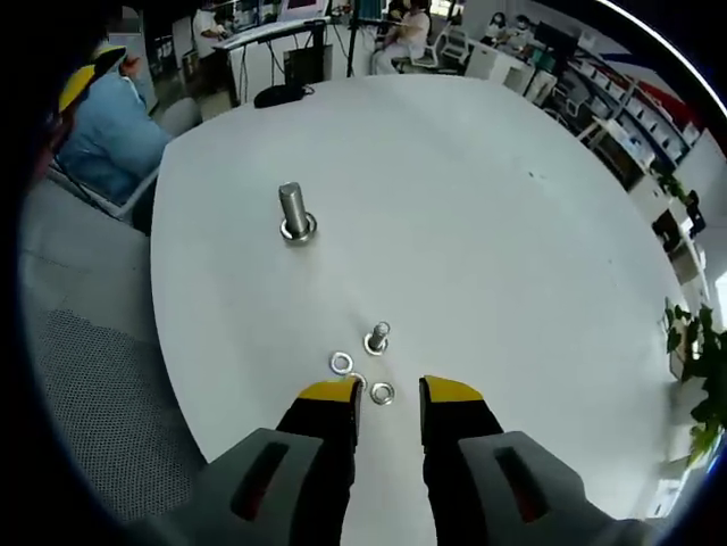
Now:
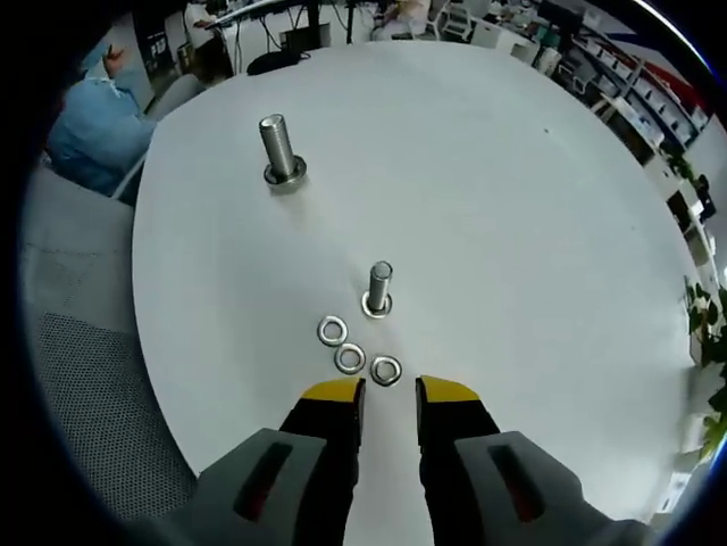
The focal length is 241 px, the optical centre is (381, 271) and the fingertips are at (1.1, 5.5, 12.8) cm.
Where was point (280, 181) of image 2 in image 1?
[294, 237]
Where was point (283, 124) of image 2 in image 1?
[299, 191]
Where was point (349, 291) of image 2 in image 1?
[354, 334]
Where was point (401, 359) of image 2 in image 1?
[395, 385]
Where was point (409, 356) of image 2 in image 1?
[403, 383]
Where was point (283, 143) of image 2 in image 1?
[298, 207]
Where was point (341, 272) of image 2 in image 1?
[347, 318]
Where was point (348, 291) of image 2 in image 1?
[353, 334]
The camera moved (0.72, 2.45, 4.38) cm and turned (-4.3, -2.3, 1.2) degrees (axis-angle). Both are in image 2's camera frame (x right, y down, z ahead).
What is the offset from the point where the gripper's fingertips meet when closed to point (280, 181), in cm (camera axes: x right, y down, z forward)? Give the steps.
In image 1: (294, 237)
Lens distortion: too large to triangulate
Estimated depth ≈ 17.1 cm
Right of the camera ≈ -8.1 cm
Down from the camera ≈ -7.2 cm
From the fingertips = (right, down, depth) - fingertips = (-8.1, -7.2, 17.1) - (1.1, 5.5, 12.8) = (-9.2, -12.7, 4.3) cm
Between the fingers? no
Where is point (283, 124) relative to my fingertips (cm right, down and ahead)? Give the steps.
In image 1: (299, 191)
Lens distortion: too large to triangulate
Estimated depth ≈ 13.4 cm
Right of the camera ≈ -6.8 cm
Down from the camera ≈ -10.2 cm
From the fingertips = (right, down, depth) - fingertips = (-6.8, -10.2, 13.4) - (1.1, 5.5, 12.8) = (-7.9, -15.7, 0.6) cm
Between the fingers? no
